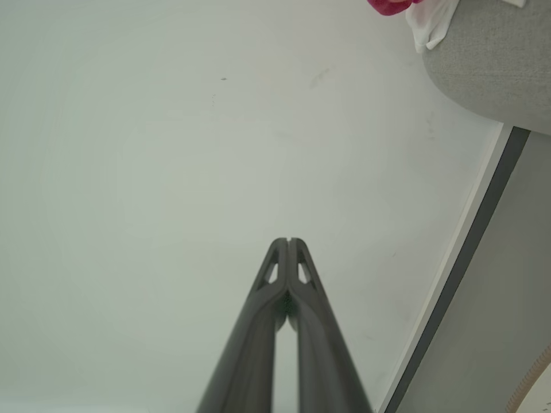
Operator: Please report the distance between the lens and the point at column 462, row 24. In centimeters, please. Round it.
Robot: 25 cm
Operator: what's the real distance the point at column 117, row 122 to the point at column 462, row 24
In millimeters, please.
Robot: 531 mm
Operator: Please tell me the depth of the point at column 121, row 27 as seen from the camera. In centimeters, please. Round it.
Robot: 47 cm
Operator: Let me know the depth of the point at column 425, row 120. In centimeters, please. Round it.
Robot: 51 cm
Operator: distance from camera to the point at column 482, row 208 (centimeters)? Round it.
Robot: 57 cm
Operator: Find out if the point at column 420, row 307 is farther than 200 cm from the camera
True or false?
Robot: False
